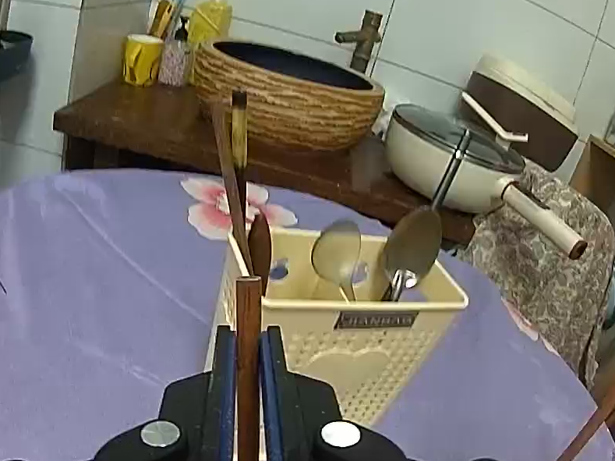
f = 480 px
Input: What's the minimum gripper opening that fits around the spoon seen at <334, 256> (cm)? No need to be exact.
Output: Roughly 3 cm
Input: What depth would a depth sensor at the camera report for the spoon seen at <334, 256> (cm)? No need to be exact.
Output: Roughly 28 cm
